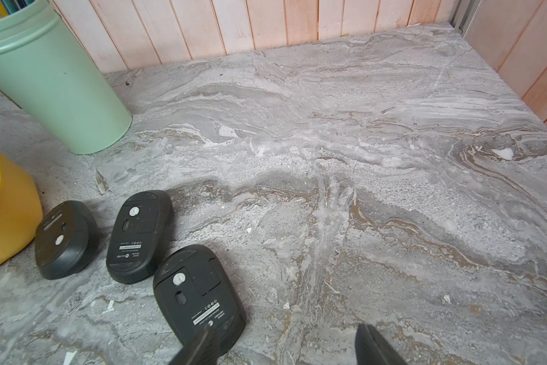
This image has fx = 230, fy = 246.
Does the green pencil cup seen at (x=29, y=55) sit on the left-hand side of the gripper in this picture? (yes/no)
yes
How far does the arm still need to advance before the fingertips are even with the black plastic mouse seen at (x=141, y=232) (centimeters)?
14.1 cm
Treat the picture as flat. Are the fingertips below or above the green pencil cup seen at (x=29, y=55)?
below
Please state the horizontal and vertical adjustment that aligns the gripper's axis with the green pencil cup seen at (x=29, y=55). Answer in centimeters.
29.4 cm left, 11.2 cm up
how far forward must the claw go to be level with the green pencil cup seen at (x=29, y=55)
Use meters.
0.237 m
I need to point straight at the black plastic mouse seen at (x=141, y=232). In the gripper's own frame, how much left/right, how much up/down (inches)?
6.1 in left, 1.8 in down
